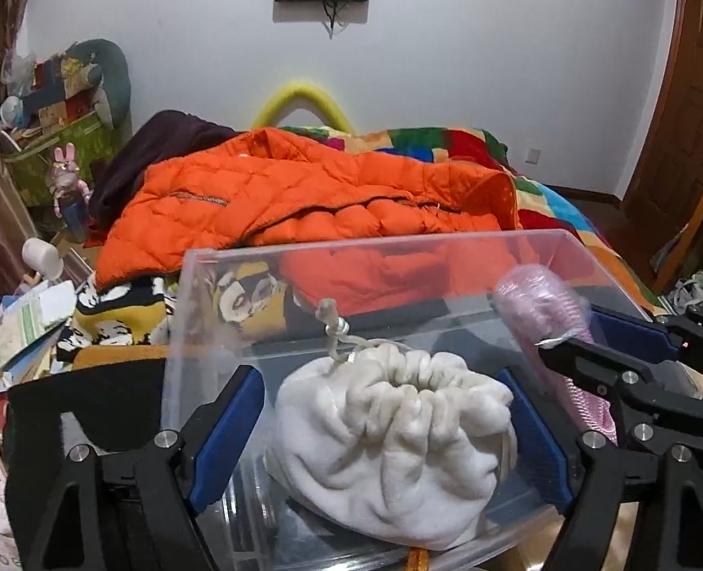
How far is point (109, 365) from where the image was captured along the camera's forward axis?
0.175 metres

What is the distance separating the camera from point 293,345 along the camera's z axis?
0.702ft

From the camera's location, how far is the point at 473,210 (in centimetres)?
51.0

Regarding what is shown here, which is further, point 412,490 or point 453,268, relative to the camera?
point 453,268

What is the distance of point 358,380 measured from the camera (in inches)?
3.58

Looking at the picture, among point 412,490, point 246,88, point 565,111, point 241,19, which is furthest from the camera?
point 565,111

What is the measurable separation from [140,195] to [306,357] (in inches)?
18.01

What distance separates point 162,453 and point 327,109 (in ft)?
5.337

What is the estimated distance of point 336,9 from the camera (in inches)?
43.97

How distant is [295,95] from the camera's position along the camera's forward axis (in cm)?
138.9

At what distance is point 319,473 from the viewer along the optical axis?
0.092m

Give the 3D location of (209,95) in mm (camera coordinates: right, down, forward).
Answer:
(-688, -878, 1319)

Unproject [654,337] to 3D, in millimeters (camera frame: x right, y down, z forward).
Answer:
(134, 24, 105)

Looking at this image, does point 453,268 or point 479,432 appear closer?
point 479,432

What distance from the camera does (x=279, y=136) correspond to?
57.8cm

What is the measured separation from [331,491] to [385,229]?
28.4 cm

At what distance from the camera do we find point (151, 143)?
2.102ft

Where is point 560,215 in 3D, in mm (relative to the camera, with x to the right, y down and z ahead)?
(409, -137, 570)

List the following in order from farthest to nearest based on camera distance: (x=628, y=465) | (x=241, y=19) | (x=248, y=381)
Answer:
(x=241, y=19), (x=248, y=381), (x=628, y=465)

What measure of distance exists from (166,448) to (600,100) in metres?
2.340

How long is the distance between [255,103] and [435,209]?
4.261 ft

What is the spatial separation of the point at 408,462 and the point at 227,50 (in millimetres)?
1663

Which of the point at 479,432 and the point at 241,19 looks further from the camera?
the point at 241,19
